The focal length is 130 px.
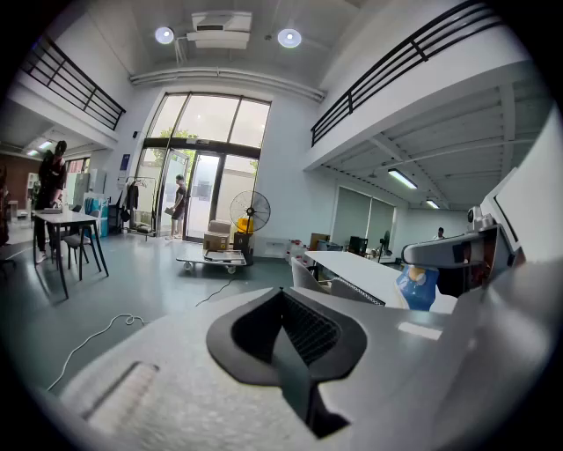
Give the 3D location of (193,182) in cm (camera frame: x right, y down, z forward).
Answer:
(-230.1, -102.5, 304.9)

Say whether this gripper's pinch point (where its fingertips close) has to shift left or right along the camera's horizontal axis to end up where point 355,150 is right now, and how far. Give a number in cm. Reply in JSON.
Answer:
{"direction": "right", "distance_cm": 156.6}

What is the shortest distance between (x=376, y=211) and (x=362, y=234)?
3.913ft

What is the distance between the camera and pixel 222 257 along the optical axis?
2130 mm

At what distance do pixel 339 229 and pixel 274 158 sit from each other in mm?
2916

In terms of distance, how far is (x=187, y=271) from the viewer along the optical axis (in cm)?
173.5

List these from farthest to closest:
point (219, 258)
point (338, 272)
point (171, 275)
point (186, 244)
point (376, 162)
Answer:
point (186, 244), point (376, 162), point (219, 258), point (171, 275), point (338, 272)

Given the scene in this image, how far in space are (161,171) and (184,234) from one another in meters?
1.85

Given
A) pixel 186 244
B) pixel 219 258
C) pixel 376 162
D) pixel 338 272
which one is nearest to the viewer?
pixel 338 272

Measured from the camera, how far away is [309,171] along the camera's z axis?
11.608 ft

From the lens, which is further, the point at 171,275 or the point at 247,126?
the point at 247,126

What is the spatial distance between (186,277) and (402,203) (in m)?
8.07

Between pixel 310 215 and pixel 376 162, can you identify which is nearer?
pixel 376 162

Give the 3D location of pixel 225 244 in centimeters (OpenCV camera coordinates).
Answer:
(-112.0, 46.1, 256.4)

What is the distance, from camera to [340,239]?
4.07m

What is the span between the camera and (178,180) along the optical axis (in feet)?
9.50

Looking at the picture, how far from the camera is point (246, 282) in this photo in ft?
6.14

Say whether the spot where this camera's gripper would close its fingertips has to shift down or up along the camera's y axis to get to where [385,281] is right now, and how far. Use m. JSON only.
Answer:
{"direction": "down", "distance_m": 0.346}

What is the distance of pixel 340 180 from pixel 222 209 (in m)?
3.58

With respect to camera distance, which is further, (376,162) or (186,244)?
(186,244)

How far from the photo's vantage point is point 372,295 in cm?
54.8

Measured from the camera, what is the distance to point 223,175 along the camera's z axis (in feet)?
10.70

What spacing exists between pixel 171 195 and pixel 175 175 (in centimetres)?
53.0

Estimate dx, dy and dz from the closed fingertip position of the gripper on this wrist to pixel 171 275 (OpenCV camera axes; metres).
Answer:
(-1.560, 0.711, 1.398)

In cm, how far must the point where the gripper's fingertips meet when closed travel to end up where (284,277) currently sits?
231.8

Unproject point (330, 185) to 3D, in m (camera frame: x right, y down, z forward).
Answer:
(1.478, -1.087, 3.758)

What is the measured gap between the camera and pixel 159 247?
2277mm
